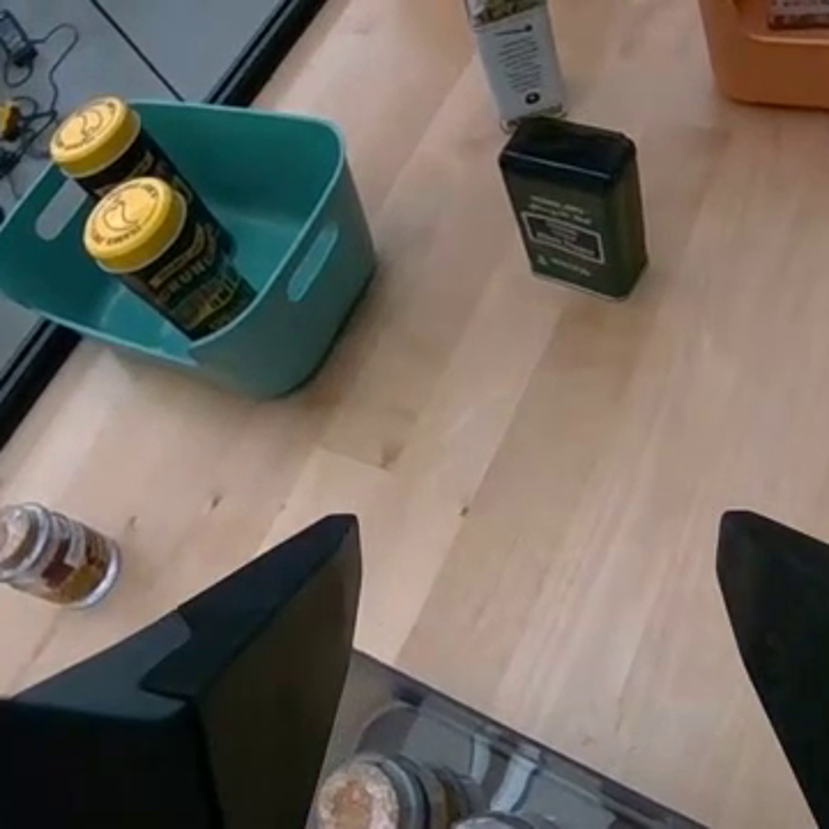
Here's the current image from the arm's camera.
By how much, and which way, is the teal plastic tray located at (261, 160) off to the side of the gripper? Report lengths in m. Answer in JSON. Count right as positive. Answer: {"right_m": -0.128}
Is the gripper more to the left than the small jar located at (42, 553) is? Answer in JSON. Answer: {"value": false}
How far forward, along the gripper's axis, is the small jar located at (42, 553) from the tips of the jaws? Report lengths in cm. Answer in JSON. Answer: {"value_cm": 21.3}
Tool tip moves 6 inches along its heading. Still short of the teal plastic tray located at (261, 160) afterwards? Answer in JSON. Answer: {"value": true}
